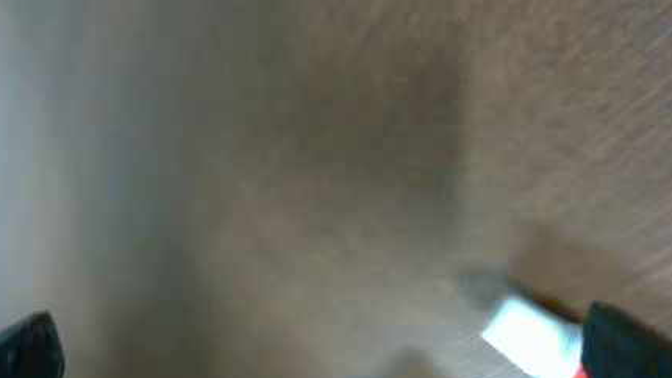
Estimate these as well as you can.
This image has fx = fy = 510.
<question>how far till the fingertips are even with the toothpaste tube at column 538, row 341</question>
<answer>1.6 inches</answer>
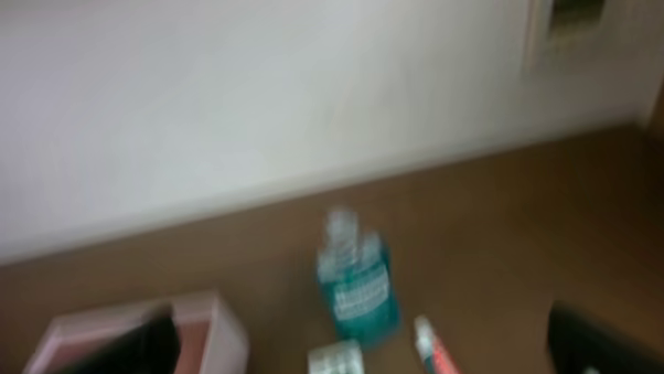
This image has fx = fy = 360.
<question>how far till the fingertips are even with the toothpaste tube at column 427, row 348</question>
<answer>8.2 inches</answer>
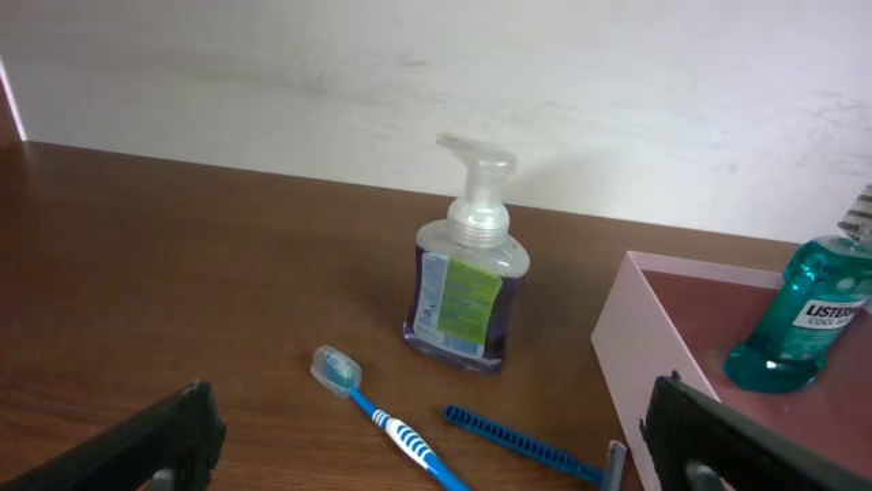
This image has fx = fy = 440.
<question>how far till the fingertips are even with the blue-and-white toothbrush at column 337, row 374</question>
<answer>6.3 inches</answer>
